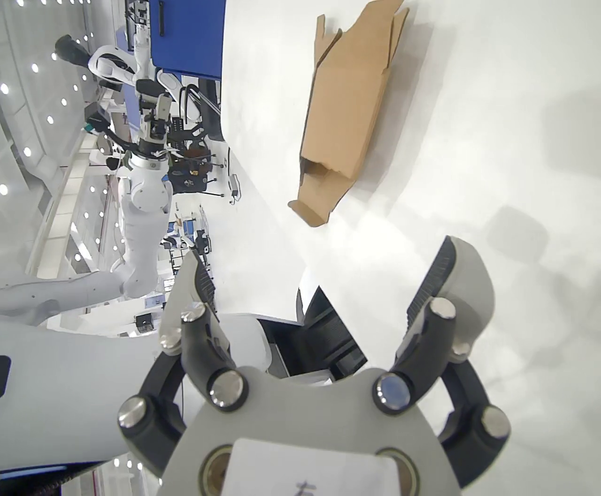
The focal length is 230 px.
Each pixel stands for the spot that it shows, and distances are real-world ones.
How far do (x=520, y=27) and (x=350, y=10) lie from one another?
165 millimetres

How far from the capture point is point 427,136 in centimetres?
17.1

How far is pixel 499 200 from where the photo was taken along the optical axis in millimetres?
138

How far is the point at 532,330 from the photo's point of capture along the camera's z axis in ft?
0.433

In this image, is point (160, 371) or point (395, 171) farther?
point (395, 171)

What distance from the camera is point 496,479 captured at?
15.4 cm

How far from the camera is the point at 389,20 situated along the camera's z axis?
14.7cm

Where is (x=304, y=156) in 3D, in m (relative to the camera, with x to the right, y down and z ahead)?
(-0.002, -0.086, 0.231)

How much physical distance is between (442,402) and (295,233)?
0.265 meters

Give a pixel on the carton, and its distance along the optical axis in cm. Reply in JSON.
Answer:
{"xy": [345, 117], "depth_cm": 18.5}

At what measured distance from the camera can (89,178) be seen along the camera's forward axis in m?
4.846

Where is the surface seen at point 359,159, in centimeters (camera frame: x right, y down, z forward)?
(4.2, -6.4, 18.0)

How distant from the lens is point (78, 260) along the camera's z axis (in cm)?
464.1

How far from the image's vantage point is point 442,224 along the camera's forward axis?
0.559 feet

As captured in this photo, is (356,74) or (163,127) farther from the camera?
(163,127)

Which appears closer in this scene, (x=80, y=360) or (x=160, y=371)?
(x=160, y=371)

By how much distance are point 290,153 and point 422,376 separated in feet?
1.085

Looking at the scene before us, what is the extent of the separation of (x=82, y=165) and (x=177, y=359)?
23.371 feet
